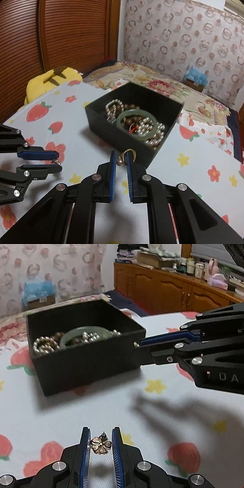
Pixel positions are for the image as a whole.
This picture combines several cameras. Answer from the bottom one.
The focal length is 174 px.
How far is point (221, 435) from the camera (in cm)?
15.2
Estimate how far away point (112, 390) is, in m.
0.199
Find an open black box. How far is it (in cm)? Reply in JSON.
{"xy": [85, 361], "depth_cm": 18.1}
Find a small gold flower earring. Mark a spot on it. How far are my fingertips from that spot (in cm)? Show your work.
Where the fingertips would meet: at (101, 435), depth ~ 13.1 cm
Small gold flower earring: at (101, 445), depth ~ 12.5 cm
Ahead = object depth - fingertip depth = 12.5 - 13.1 = -0.6 cm
Right of the fingertips ~ 0.0 cm
Down from the fingertips ~ 0.7 cm
Distance = sqrt(ahead**2 + right**2 + down**2) = sqrt((-0.6)**2 + 0.0**2 + 0.7**2) = 0.9 cm
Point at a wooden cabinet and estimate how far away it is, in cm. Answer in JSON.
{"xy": [173, 287], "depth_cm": 127.1}
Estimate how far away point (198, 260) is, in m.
1.259
